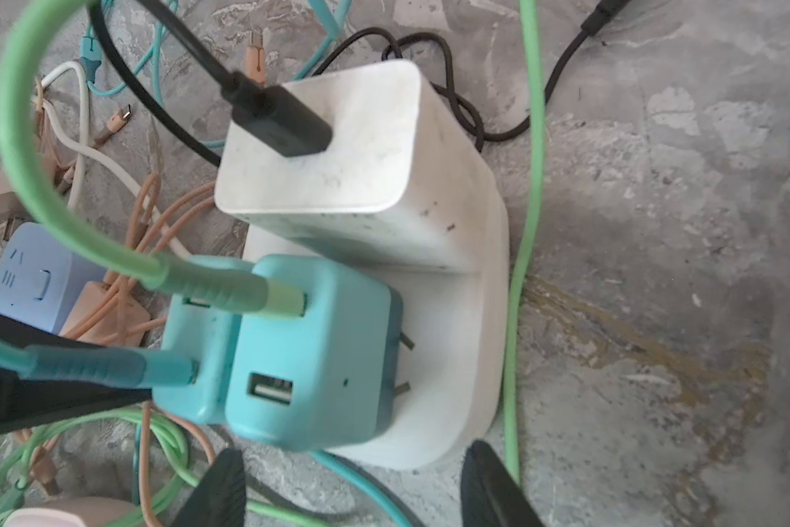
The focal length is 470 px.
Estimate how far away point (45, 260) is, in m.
0.278
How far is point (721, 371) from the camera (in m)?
0.122
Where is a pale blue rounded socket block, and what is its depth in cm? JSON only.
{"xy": [311, 392], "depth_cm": 9.9}
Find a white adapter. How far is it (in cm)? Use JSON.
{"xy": [389, 205], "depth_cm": 8.8}
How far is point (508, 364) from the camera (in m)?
0.149
